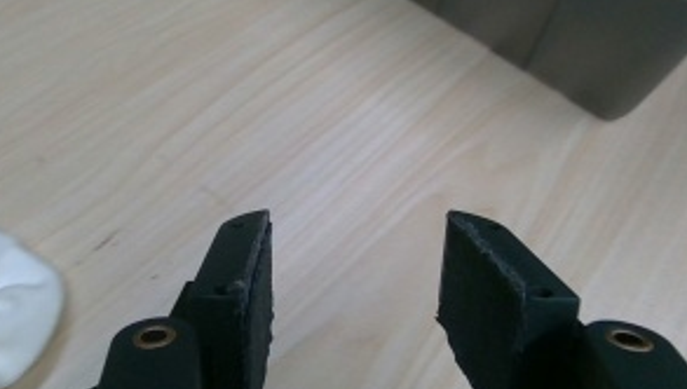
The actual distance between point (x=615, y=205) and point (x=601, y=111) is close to 5.4 centimeters.
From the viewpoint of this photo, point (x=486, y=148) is 24.8 centimeters away.
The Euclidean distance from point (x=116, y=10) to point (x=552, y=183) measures 24.1 centimeters.
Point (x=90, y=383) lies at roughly 16.8 centimeters from the camera.
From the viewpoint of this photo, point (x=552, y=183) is 24.1 centimeters away.
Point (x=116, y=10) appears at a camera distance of 27.3 centimeters.
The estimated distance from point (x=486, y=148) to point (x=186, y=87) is 14.8 centimeters.
